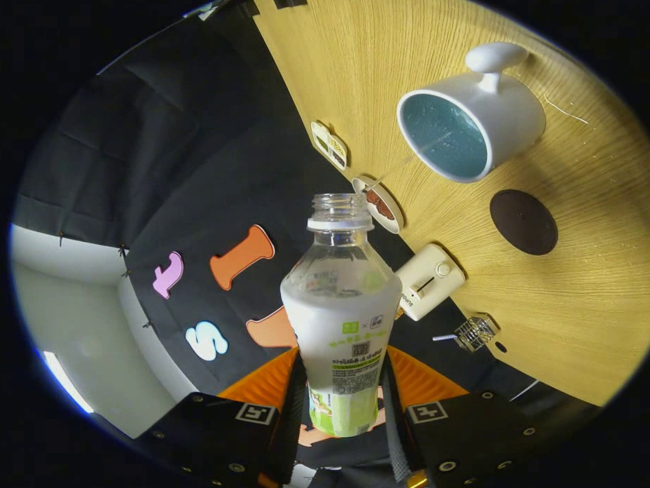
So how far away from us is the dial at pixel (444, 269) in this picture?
Estimated at 17.0 inches.
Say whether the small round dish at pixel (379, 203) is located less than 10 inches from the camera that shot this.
No
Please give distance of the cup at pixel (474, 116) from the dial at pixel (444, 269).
The distance is about 16.0 inches.
